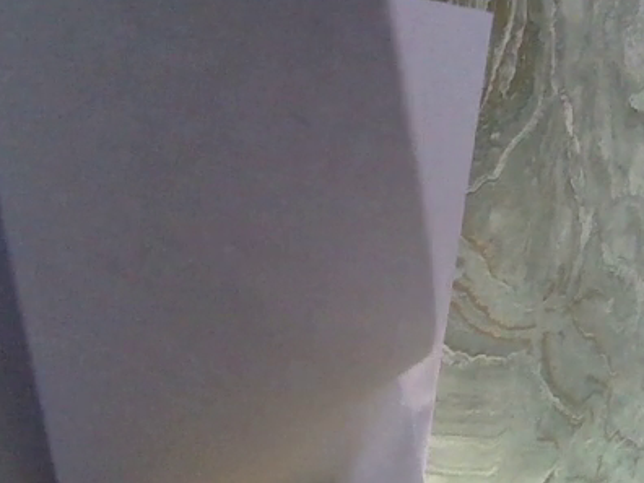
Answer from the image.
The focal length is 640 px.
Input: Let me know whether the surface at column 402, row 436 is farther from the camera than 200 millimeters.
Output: No
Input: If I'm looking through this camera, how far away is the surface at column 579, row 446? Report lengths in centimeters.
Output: It's about 18.0 centimeters away.
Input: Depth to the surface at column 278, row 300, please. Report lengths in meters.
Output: I'd estimate 0.077 meters.
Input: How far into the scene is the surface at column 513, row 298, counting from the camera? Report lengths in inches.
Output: Looks like 5.0 inches.
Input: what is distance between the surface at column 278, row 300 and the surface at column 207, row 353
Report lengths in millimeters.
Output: It comes to 11 millimeters.
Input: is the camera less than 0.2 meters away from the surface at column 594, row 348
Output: Yes
